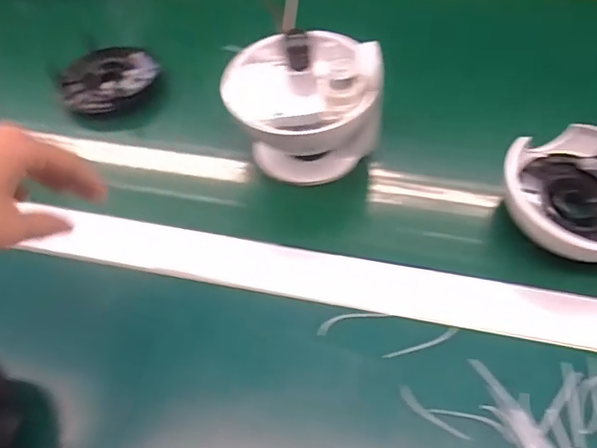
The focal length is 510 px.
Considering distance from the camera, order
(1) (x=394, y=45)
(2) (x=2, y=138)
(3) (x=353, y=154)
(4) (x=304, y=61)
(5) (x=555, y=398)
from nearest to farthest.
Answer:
(2) (x=2, y=138) → (5) (x=555, y=398) → (4) (x=304, y=61) → (3) (x=353, y=154) → (1) (x=394, y=45)

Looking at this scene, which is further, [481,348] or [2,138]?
[481,348]

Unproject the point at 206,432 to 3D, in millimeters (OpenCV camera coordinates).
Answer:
(-59, 134, 329)

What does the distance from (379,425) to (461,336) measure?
8.2cm

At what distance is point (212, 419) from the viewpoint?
334mm

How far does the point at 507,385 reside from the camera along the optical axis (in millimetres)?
319

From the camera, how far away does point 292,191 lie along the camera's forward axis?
46.4 centimetres

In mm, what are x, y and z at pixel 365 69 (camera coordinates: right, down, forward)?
(51, -117, 385)

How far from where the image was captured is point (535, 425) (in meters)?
0.30

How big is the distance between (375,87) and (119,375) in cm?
28.4

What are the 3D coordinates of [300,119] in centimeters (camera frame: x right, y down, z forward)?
(0.2, -8.1, 39.6)

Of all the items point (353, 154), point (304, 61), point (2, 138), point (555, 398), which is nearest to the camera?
point (2, 138)

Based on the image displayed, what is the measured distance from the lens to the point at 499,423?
30.7 centimetres

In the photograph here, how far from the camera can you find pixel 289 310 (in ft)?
1.19

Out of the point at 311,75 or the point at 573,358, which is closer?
the point at 573,358

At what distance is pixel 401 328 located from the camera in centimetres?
35.0

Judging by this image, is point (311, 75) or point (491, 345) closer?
point (491, 345)

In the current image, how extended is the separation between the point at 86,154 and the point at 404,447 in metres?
0.28

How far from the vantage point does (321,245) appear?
18.84 inches

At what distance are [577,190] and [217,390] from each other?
1.021 ft

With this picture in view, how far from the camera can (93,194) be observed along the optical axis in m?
0.32

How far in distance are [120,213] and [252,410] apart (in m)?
0.18

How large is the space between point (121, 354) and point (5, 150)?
0.17m
